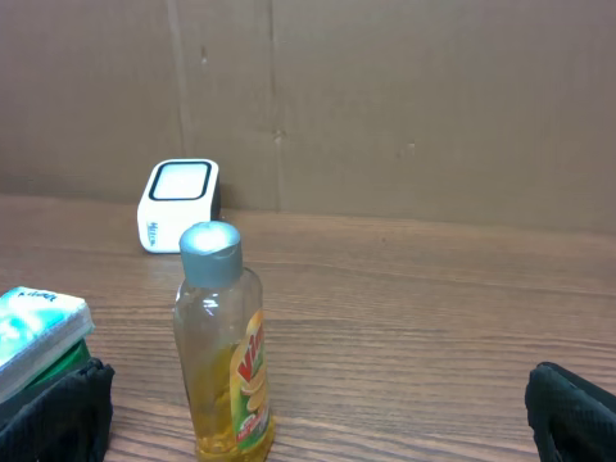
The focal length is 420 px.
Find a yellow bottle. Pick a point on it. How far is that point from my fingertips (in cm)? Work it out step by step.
Where the fingertips would meet: pixel (327, 381), depth ≈ 9.5 cm
Yellow bottle: pixel (217, 315), depth ≈ 21.5 cm
Ahead = object depth - fingertip depth = 21.5 - 9.5 = 12.0 cm
Right of the fingertips ≈ -5.7 cm
Down from the fingertips ≈ 1.0 cm
Total distance = √(ahead² + right² + down²) = √(12.0² + (-5.7)² + 1.0²) = 13.3 cm
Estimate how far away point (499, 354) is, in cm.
36.4
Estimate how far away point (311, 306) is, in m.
0.428
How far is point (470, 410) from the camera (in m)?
0.309
